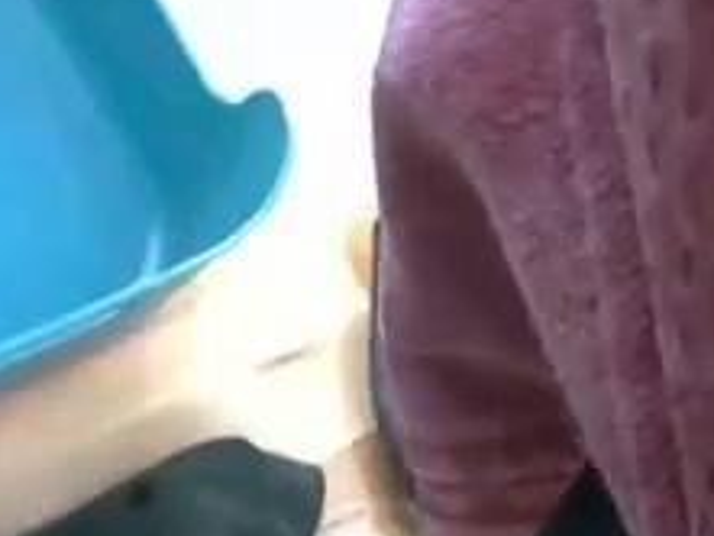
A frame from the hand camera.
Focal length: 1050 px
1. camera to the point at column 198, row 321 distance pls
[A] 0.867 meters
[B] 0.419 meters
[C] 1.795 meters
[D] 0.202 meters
B
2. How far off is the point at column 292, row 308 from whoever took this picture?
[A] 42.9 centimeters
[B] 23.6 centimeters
A
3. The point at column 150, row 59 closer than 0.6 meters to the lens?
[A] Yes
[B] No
A
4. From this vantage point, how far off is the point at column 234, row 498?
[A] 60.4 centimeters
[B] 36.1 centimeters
B
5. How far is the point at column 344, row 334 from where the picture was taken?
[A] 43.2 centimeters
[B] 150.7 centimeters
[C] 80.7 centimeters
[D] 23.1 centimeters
A
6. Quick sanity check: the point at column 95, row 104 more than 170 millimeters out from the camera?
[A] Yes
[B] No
A
